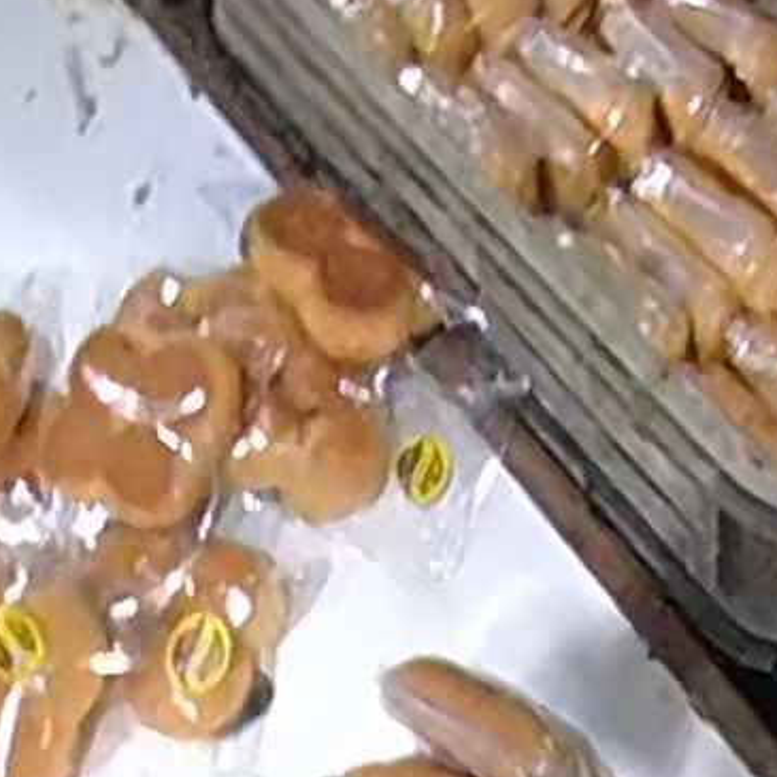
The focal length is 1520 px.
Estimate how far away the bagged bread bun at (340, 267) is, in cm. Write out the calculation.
Opposite edges: (269, 198), (403, 352)
Actual size ≈ 11.1 cm
Size in the image = √((403 − 269)² + (352 − 198)²) = 204 px
Distance = focal length × actual size ÷ size in the image = 1520 × 11.1 ÷ 204 = 82.7 cm
